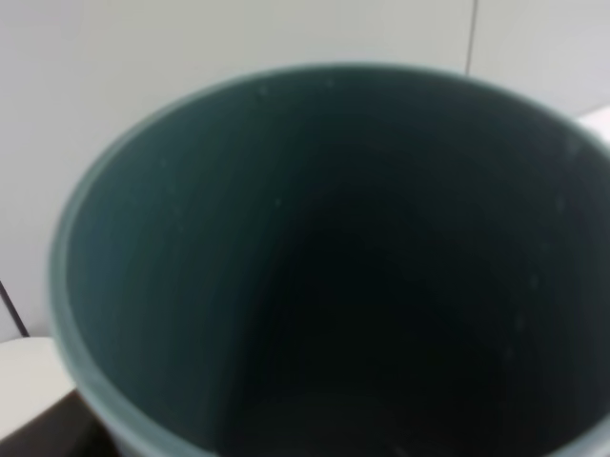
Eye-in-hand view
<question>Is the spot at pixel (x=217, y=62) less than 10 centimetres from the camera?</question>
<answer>Nope</answer>
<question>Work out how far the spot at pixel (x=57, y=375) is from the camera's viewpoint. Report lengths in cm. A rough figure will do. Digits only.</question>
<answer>36</answer>
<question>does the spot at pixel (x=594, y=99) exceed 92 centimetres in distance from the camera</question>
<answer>Nope</answer>
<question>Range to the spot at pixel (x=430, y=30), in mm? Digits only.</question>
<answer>426</answer>
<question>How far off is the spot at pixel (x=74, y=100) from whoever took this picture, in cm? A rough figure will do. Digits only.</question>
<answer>32</answer>
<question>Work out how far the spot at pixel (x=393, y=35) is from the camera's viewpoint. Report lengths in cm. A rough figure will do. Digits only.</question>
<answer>41</answer>
